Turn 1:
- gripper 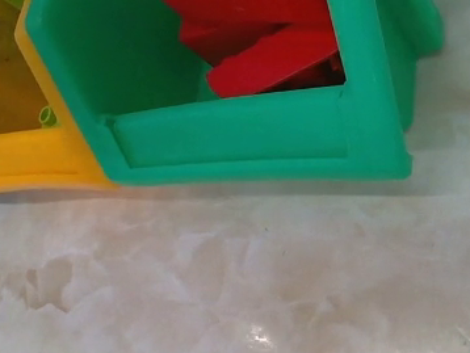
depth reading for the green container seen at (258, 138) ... 6 in
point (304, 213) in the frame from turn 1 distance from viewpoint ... 7 in
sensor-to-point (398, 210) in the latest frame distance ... 7 in
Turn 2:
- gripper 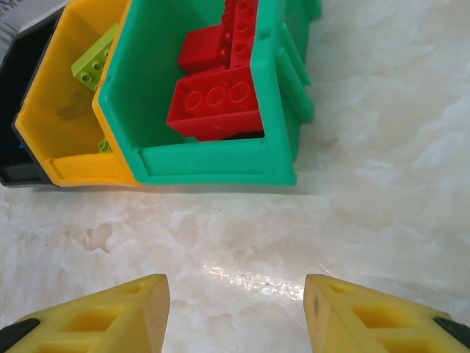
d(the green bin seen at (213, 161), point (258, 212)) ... 2 in
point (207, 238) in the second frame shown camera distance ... 8 in
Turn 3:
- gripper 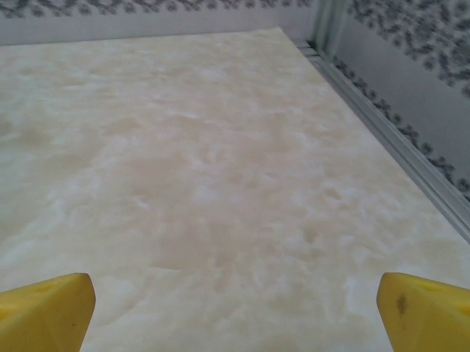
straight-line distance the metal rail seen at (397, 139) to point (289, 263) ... 9 in
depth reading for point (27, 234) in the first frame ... 12 in
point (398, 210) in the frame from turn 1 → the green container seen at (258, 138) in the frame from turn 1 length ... 2 in
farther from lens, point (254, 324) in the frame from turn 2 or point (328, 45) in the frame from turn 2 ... point (328, 45) in the frame from turn 2
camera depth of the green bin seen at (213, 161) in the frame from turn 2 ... 7 in
